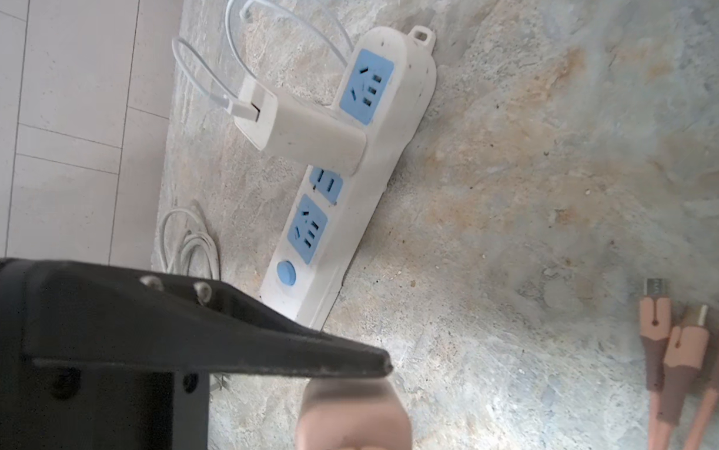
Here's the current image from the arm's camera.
Work out which of the white charger at (x=303, y=135) and the plug at (x=345, y=422) is closer to the camera.
the plug
Can you tell how far point (x=160, y=48) is from the camera in mm?
~652 mm
What is the distance between the camera and point (x=400, y=409) in mm?
~85 mm
Point (x=26, y=265) is it farther from camera than point (x=480, y=160)?
nope
